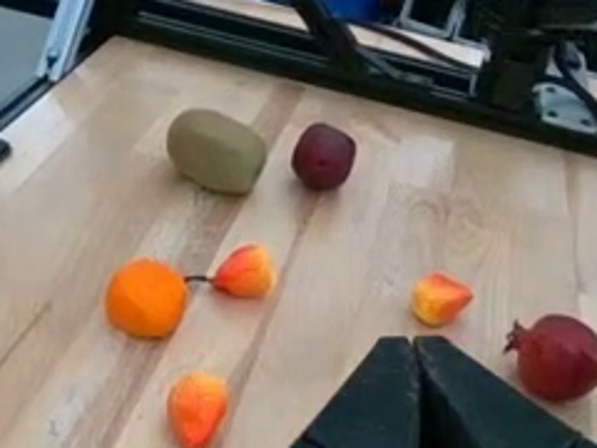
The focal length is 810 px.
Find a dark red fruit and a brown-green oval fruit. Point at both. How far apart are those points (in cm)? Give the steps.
Dark red fruit: pixel (322, 153), depth ≈ 56.5 cm
Brown-green oval fruit: pixel (212, 143), depth ≈ 54.3 cm
Difference in the image plane ≈ 7.3 cm
Depth difference = 56.5 - 54.3 = 2.2 cm
Total distance = √(difference in the image plane² + depth difference²) = √(7.3² + 2.2²) = 7.6 cm
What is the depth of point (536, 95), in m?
0.724
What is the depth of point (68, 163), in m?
0.558
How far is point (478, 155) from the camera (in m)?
0.676
